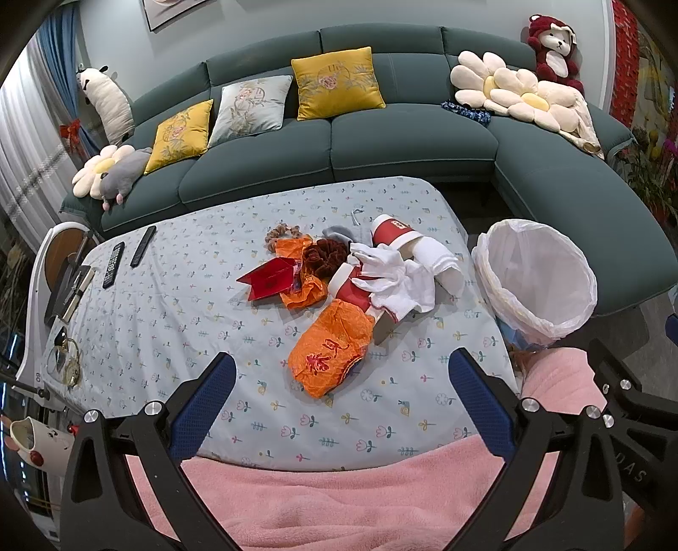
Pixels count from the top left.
If this image loads line by line from the top down, which of the dark red scrunchie at (324, 254) or the orange wrapper at (331, 358) appears on screen first?
the dark red scrunchie

If the white liner at (538, 276) started tipping sideways toward the dark red scrunchie at (324, 254), which side of the white liner at (538, 276), right or left as the camera sees it, would need a brace?
left

Which is horizontally closer to the image's right edge, the white liner at (538, 276) or the dark red scrunchie at (324, 254)?
the white liner

